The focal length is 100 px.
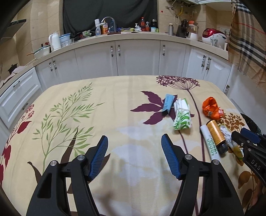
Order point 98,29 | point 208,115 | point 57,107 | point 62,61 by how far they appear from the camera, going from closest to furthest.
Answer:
point 208,115
point 57,107
point 62,61
point 98,29

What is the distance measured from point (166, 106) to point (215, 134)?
0.395 feet

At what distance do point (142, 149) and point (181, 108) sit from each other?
11.0 cm

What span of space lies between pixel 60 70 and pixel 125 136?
1250 millimetres

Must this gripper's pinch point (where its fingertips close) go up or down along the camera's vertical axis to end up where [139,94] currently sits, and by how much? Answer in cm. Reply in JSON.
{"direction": "up", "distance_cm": 8.0}

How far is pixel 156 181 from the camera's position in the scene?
11.4 cm

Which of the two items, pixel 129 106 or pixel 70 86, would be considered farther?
pixel 70 86

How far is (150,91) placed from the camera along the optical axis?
0.909 ft

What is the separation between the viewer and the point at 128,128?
184 millimetres

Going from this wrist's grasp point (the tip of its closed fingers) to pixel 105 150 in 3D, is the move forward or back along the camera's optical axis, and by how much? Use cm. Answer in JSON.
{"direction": "back", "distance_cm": 2.4}

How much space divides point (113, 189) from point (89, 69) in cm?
111.9

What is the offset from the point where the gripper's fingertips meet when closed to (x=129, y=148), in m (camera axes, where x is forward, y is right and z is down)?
(0.023, -0.008, 0.024)

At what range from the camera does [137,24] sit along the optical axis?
1.10 metres

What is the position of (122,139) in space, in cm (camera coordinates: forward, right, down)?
(16.7, -2.0, 4.7)

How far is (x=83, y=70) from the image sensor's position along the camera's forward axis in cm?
95.5

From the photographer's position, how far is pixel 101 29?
108.6 centimetres

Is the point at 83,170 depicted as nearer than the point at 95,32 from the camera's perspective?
Yes

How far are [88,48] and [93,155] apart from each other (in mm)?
1077

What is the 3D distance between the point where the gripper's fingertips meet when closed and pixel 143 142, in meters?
0.04

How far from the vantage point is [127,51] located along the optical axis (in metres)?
0.87

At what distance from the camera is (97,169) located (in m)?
0.07

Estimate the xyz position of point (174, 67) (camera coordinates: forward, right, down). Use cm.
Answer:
(101.1, 45.1, -49.9)

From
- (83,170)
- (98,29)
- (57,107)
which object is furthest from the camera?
(98,29)

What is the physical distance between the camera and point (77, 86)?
0.33 metres

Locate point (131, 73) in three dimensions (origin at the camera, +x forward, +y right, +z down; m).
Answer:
(1.047, -0.037, -0.412)

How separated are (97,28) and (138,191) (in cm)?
173.2
